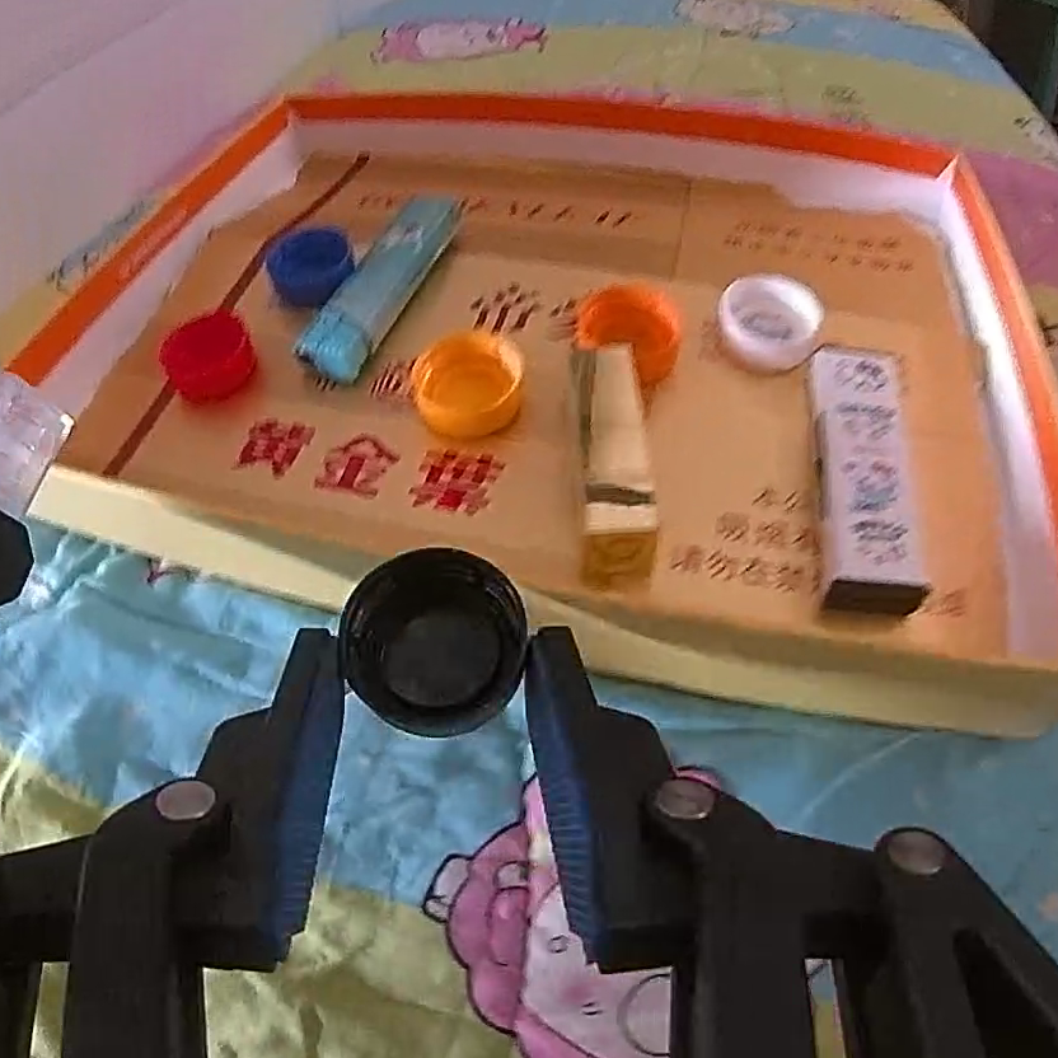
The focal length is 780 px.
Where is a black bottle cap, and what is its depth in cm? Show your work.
Position in the image: (435, 638)
Opposite edges: (368, 573), (502, 707)
Apparent size = √((502 - 368)² + (707 - 573)²) = 190 px
Real size ≈ 3.1 cm
Depth = focal length · real size / apparent size = 780 · 3.1 / 190 = 12.7 cm
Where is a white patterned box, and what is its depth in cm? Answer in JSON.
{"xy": [867, 477], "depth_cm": 17.4}
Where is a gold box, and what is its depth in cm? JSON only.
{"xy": [616, 458], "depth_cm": 18.2}
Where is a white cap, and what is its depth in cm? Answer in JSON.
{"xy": [768, 321], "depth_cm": 21.7}
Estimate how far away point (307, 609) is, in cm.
18.6
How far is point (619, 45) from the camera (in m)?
0.44
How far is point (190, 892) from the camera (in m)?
0.07
